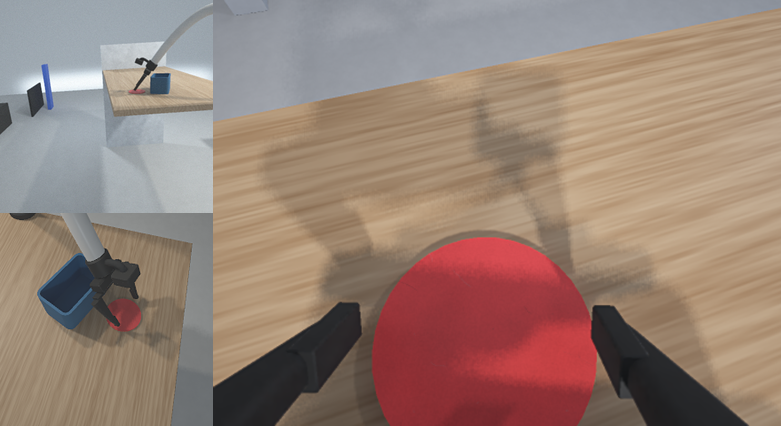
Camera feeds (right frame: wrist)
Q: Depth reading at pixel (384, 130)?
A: 0.187 meters
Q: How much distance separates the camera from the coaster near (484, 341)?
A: 0.140 meters
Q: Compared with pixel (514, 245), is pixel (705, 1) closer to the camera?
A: no
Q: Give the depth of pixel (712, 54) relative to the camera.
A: 0.224 meters
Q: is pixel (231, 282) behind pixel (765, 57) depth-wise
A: no
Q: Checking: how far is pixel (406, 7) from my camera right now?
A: 1.644 meters
